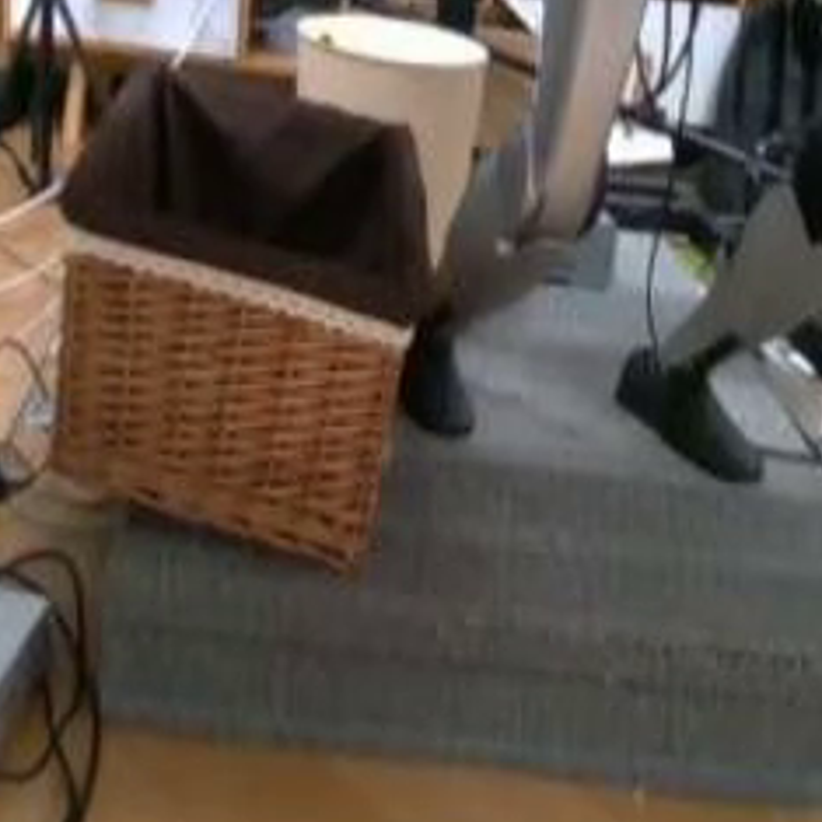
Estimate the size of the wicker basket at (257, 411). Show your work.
Physical size ~ 28.5 cm
Opposite edges: (65, 350), (385, 452)
Size in the image = sqrt((385 - 65)**2 + (452 - 350)**2) = 336 px
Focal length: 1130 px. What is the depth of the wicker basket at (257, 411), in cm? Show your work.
Depth = focal length * physical size / size in the image = 1130 * 28.5 / 336 = 95.8 cm
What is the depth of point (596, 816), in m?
0.976
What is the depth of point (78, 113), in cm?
237.2
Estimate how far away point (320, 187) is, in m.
1.317
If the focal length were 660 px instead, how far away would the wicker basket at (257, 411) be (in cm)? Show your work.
Depth = focal length * physical size / size in the image = 660 * 28.5 / 336 = 56.0 cm
